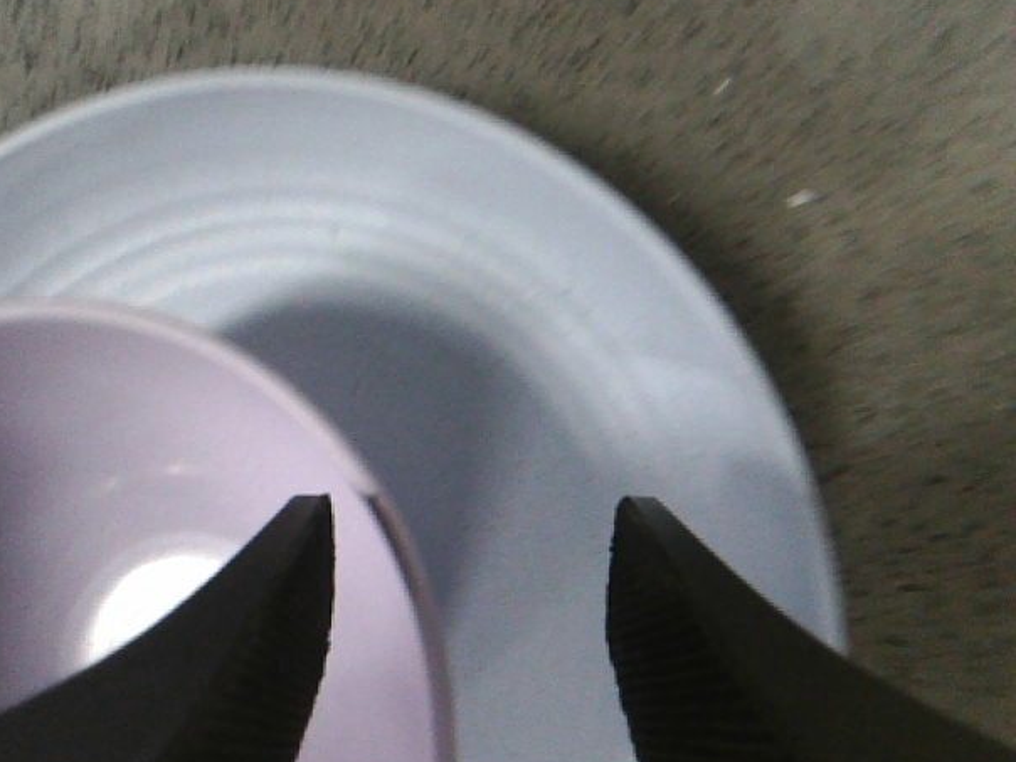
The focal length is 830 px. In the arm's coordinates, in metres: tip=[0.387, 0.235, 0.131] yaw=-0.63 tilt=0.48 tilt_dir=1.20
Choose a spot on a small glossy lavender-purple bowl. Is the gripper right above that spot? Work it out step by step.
Small glossy lavender-purple bowl: at (120, 448)
Going straight down, the gripper lands at: (506, 522)
Gap right in the picture ~ -0.080 m
Gap up in the picture ~ 0.013 m
Picture right, in the arm's axes = (cos(yaw), sin(yaw)) = (cos(-0.63), sin(-0.63)) = (0.808, -0.589)
Picture up, in the arm's axes = (-sin(yaw), cos(yaw)) = (0.589, 0.808)
Move = gap right * picture right + gap up * picture up = -0.080 * (0.808, -0.589) + 0.013 * (0.589, 0.808) = (-0.057, 0.058) m
Goal = tip + move = (0.387, 0.235) + (-0.057, 0.058) = (0.330, 0.293) m
Length of the move = sqrt((-0.057)**2 + 0.058**2) = 0.081 m
Lined up (within 0.02 m)? 0.081 >= 0.02, so no
